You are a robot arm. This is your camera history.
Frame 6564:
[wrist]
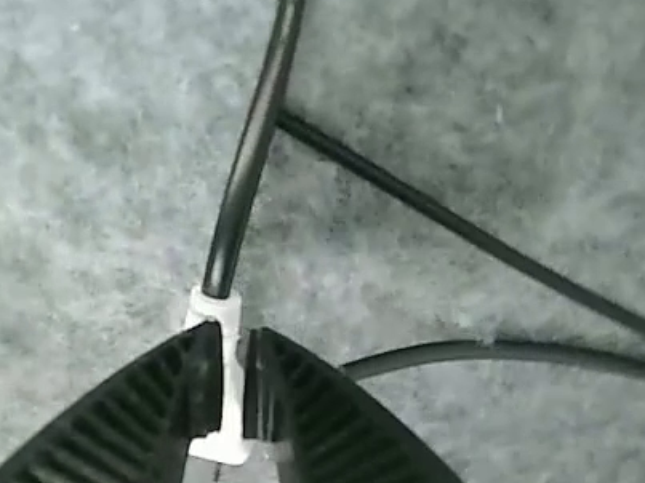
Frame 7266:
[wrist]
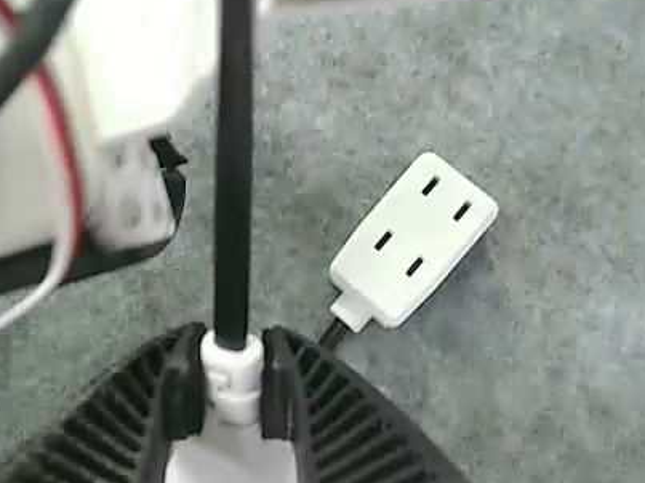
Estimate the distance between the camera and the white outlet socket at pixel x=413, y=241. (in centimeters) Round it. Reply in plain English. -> Its depth is about 23 cm.
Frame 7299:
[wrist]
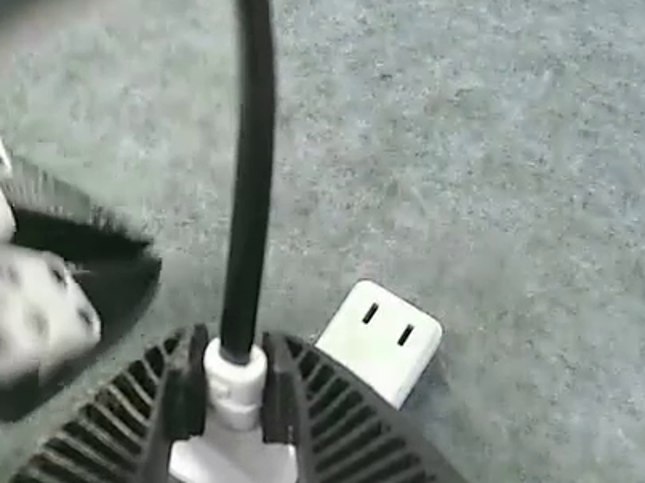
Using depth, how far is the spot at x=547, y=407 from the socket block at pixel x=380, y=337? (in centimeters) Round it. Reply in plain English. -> Around 6 cm, point to point.
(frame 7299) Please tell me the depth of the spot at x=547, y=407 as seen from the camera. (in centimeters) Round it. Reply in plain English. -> 24 cm from the camera.
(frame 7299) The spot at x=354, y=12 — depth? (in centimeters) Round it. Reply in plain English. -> Somewhere near 34 cm.
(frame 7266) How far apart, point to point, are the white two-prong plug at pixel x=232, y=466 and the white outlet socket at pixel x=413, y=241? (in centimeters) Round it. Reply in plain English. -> Approximately 11 cm.
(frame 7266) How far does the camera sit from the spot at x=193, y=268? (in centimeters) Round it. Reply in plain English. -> I'd estimate 24 cm.
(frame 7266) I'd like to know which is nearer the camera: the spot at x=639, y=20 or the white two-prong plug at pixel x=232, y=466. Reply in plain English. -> The white two-prong plug at pixel x=232, y=466 is closest.
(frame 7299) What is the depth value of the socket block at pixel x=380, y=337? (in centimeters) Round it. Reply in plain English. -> Roughly 23 cm.
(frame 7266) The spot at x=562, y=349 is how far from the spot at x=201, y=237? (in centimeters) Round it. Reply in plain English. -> About 12 cm apart.
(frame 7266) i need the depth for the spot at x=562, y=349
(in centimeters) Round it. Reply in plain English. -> 24 cm from the camera.
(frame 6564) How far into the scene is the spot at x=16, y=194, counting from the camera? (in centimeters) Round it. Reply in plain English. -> Somewhere near 15 cm.
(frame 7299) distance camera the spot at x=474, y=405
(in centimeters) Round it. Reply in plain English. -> 24 cm, roughly.
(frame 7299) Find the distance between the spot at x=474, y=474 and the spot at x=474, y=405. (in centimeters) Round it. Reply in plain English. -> It comes to 2 cm.
